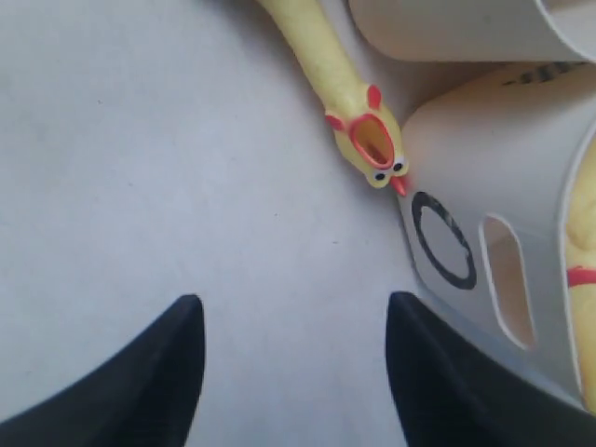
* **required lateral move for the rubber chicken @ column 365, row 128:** right
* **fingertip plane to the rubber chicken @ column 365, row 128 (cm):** 15.5
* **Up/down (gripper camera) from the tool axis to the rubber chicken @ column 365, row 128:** up
